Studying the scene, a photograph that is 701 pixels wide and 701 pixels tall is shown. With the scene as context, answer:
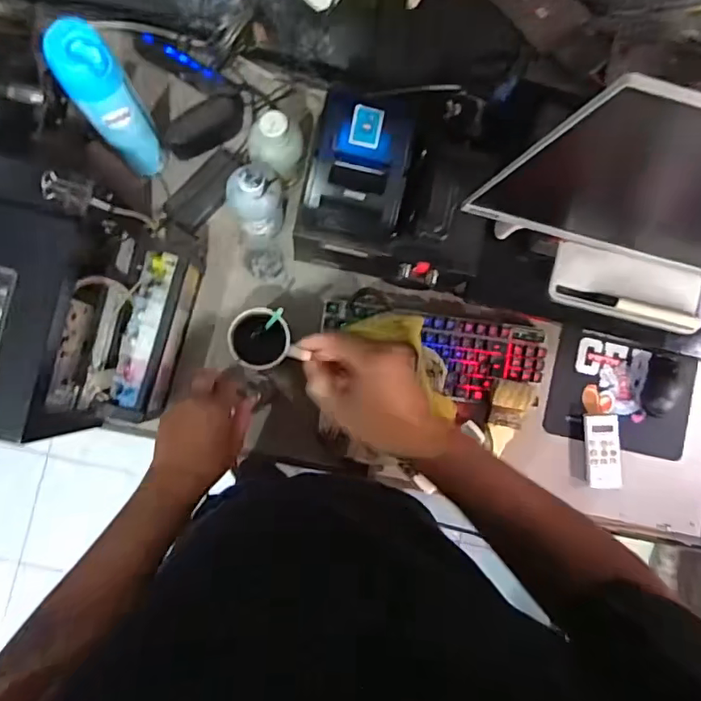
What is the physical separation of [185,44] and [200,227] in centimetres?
29.7

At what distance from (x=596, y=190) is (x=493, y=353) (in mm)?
287

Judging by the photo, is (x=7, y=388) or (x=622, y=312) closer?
(x=7, y=388)

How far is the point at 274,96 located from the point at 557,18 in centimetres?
44.2

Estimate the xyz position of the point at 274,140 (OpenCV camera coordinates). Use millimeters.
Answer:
(-95, -263, 677)

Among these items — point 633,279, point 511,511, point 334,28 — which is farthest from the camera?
point 334,28

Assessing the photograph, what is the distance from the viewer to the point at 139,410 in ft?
2.29

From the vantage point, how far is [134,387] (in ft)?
2.28

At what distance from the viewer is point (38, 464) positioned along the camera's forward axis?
5.032ft

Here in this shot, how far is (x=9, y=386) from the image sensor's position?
0.57m

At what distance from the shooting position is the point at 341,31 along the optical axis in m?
0.91

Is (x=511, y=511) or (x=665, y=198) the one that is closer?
(x=511, y=511)

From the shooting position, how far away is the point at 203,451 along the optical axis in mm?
560

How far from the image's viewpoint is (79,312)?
0.71m

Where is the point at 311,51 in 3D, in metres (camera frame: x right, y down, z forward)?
(-0.067, -0.516, 0.935)

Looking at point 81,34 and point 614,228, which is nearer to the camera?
point 81,34

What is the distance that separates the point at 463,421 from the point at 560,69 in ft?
1.58

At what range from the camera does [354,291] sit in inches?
32.86

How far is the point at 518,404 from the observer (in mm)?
819

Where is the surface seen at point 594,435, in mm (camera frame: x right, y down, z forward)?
(382, 133, 849)

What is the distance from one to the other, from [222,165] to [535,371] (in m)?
0.56

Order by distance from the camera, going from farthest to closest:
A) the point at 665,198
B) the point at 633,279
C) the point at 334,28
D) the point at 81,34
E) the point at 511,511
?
the point at 334,28 > the point at 665,198 > the point at 633,279 > the point at 81,34 > the point at 511,511

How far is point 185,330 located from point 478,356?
447mm
